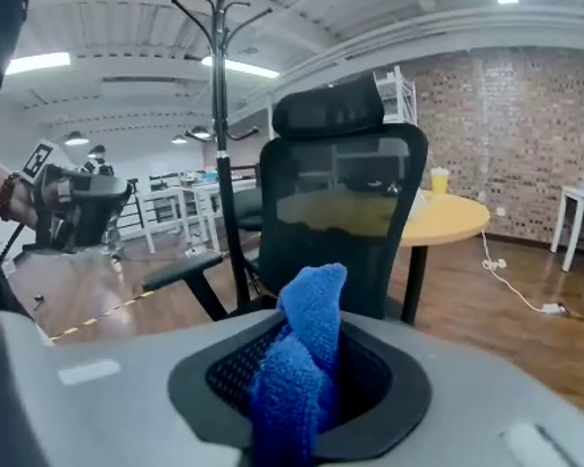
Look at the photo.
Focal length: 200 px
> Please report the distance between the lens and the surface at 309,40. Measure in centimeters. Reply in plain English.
The distance from the camera to the surface at 309,40 is 196.6 cm.
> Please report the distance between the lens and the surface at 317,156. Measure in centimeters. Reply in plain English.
The distance from the camera to the surface at 317,156 is 52.7 cm.
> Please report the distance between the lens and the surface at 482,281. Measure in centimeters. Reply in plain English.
The distance from the camera to the surface at 482,281 is 122.3 cm.
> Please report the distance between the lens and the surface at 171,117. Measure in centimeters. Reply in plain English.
The distance from the camera to the surface at 171,117 is 420.0 cm.
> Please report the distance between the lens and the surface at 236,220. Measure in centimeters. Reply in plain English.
The distance from the camera to the surface at 236,220 is 76.8 cm.
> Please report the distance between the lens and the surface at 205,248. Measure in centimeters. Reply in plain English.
The distance from the camera to the surface at 205,248 is 244.9 cm.
